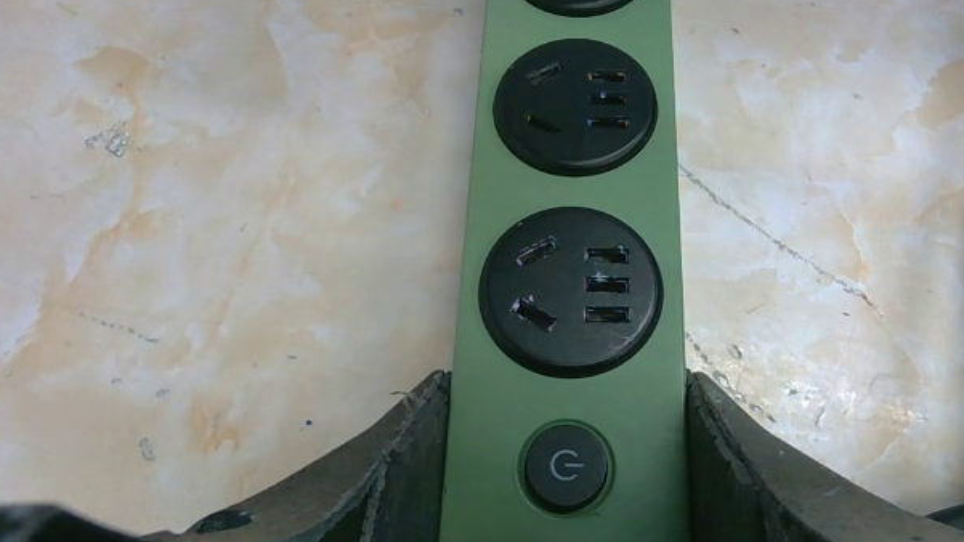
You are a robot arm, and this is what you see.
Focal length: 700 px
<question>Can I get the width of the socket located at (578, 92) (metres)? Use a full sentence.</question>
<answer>The width across the socket located at (578, 92) works out to 0.036m.</answer>
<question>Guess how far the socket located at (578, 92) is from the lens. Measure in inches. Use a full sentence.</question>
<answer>The range from the camera to the socket located at (578, 92) is 6.1in.</answer>
